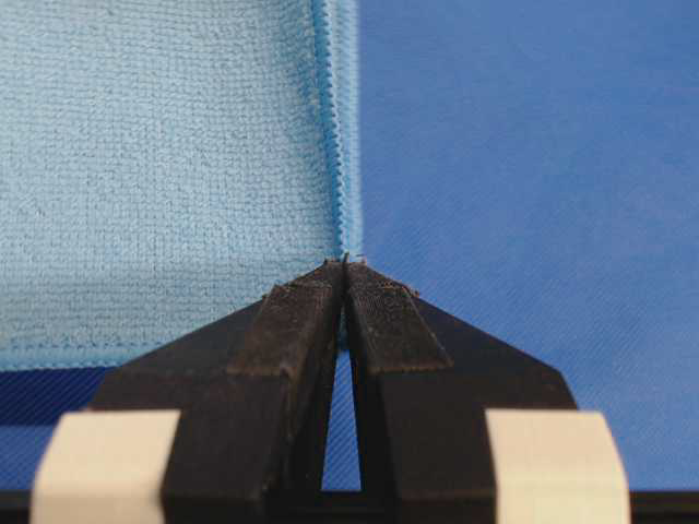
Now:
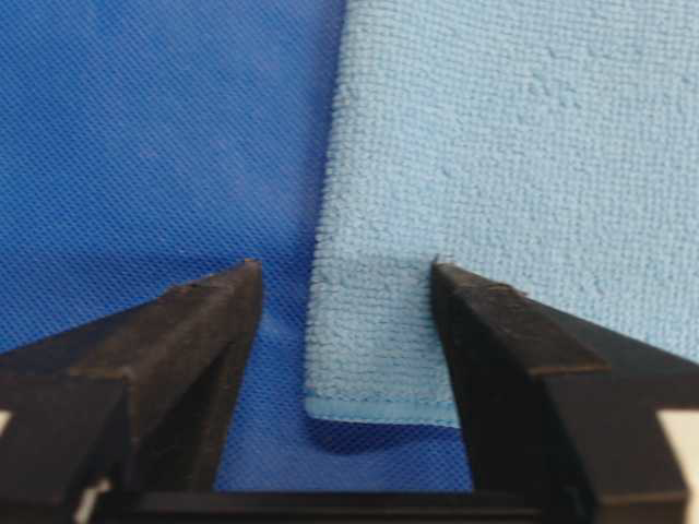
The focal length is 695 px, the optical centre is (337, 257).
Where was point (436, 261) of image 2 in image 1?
moved
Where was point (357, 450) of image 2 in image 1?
out of view
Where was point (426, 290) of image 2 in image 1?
moved
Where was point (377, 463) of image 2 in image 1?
out of view
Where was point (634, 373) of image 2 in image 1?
on the gripper
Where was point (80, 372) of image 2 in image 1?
on the gripper
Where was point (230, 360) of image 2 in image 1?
on the gripper
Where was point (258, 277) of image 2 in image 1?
moved
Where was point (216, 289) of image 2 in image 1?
on the gripper
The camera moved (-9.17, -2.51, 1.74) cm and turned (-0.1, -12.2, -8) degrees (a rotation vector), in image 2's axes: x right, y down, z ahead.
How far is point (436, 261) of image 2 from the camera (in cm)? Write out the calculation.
Match in image 1: it moved, so can't triangulate
Depth ≈ 15.7 cm
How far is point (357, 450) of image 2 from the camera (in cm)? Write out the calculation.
Match in image 1: out of view, so can't triangulate
Depth ≈ 15.8 cm
